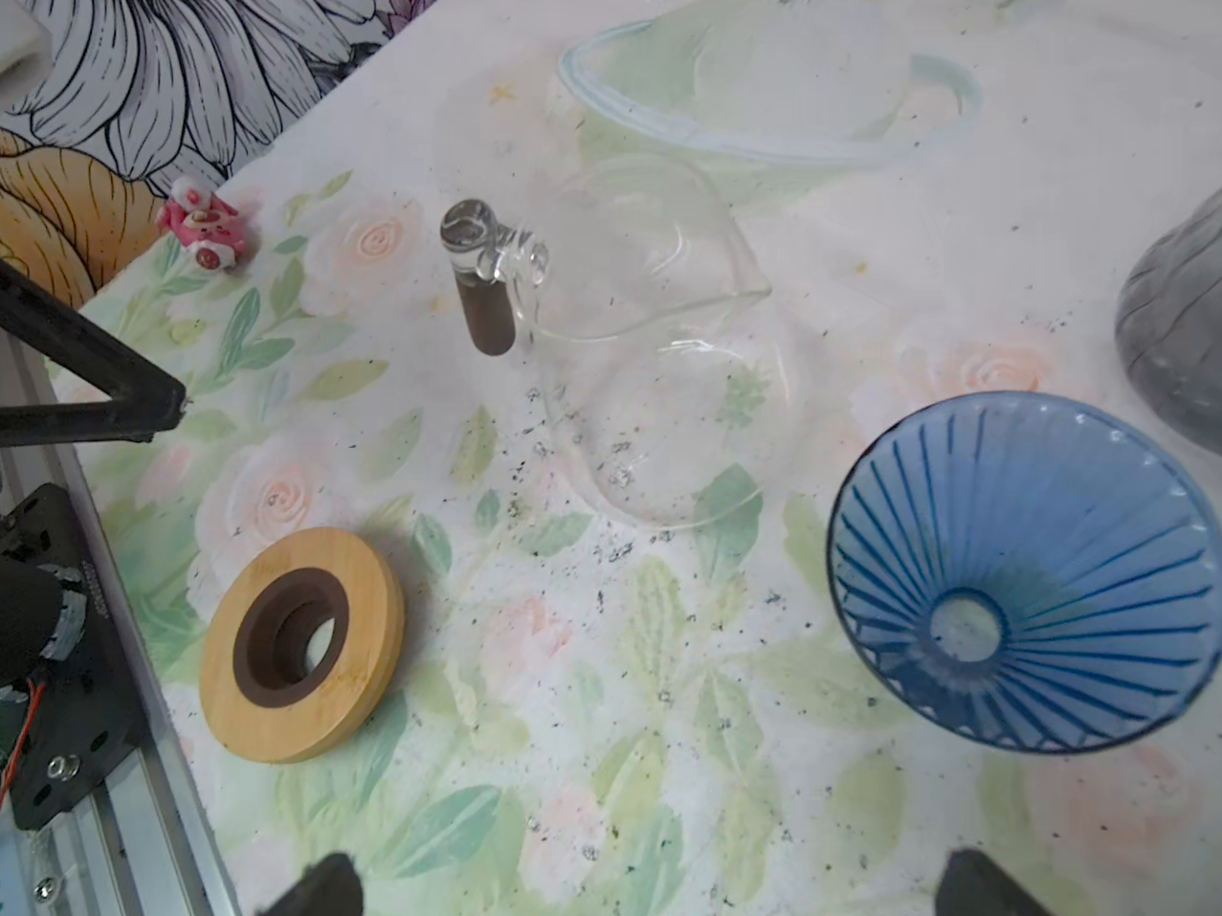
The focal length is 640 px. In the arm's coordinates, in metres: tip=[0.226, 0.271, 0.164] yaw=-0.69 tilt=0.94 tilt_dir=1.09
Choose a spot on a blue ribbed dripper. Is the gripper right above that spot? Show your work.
Blue ribbed dripper: at (1033, 573)
Where the gripper would land: (765, 860)
Gap right in the image: about 0.100 m
Gap up in the image: about 0.080 m
Image right, in the arm's axes = (cos(yaw), sin(yaw)) = (cos(-0.69), sin(-0.69)) = (0.771, -0.637)
Image up, in the arm's axes = (-sin(yaw), cos(yaw)) = (0.637, 0.771)
Move = gap right * image right + gap up * image up = 0.100 * (0.771, -0.637) + 0.080 * (0.637, 0.771) = (0.128, -0.002) m
Target = tip + move = (0.226, 0.271) + (0.128, -0.002) = (0.354, 0.269) m
Length of the move = sqrt(0.128^2 + (-0.002)^2) = 0.128 m
Lined up (within 0.02 m)? 0.128 >= 0.02, so no
